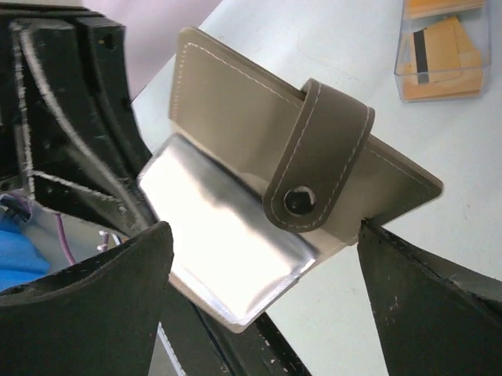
If x were measured rightward from the left edge, which of the stitched strap at <336, 119> and the image centre would have the higher x, the centre or the object?

The object

If the hand sits mid-frame, which side of it, right or left, has more room to spare because of the stitched strap at <336, 119>?

Left

